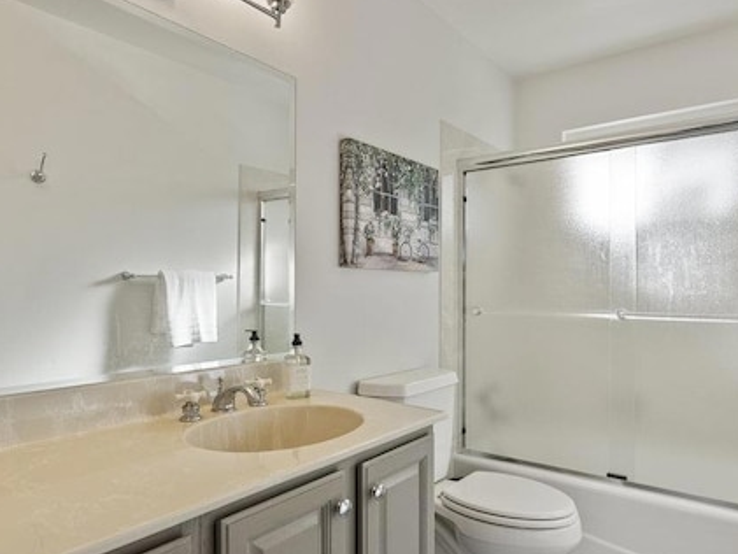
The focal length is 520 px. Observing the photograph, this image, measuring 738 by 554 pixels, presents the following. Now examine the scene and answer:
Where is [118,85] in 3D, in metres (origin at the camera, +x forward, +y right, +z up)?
(1.35, -0.62, 0.48)

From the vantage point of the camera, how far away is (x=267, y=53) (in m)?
1.67

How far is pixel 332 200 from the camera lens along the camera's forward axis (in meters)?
1.87

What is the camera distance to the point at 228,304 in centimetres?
158

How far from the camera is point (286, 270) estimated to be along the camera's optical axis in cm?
172

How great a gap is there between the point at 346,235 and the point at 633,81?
1.95m

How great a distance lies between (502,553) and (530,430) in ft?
3.16

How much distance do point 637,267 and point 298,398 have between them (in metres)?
1.64

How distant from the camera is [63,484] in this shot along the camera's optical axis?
900 mm

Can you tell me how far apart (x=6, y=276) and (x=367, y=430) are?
0.85 metres

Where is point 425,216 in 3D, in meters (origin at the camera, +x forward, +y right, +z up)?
(2.33, 0.26, 0.27)

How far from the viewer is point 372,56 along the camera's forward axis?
6.82ft

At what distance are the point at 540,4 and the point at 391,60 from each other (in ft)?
2.53

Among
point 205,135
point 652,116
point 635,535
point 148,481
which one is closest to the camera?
point 148,481

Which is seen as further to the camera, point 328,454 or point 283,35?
point 283,35

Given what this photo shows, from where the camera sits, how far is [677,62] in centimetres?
262

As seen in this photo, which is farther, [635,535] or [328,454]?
[635,535]

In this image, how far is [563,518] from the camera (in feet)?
5.46

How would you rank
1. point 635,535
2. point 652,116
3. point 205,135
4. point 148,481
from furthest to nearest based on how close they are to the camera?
point 652,116 → point 635,535 → point 205,135 → point 148,481

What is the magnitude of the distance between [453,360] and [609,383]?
2.44ft

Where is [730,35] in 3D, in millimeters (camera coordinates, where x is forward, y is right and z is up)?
(2480, 1768, 1175)

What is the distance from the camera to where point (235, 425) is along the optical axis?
1.38 metres

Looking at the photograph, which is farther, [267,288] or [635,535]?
[635,535]
